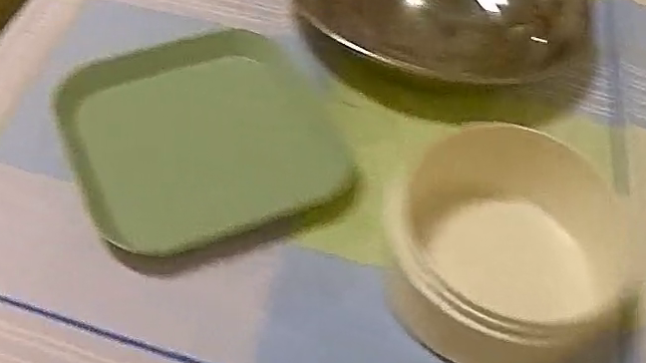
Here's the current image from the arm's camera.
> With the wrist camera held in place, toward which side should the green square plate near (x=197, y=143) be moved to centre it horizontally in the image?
right
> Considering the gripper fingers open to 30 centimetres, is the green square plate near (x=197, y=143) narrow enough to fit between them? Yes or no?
Yes.
